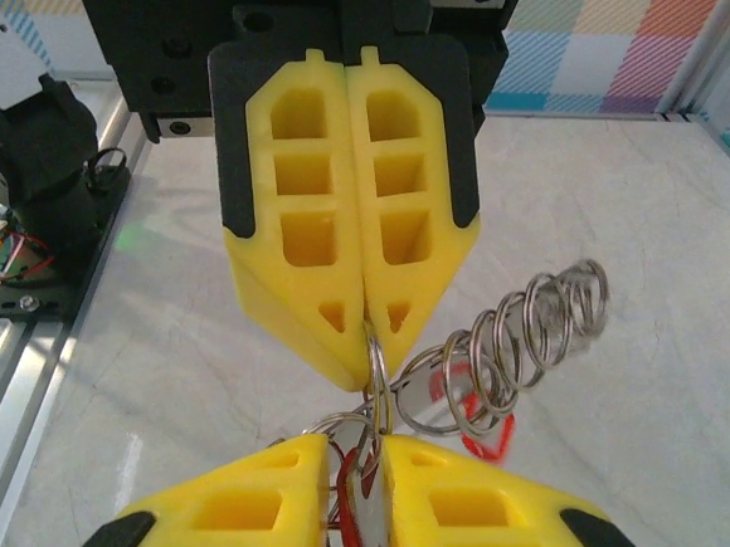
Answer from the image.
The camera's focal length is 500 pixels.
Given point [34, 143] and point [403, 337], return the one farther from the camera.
point [34, 143]

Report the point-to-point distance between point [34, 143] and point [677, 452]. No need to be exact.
0.52 meters

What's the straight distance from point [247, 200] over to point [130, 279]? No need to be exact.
0.39 meters

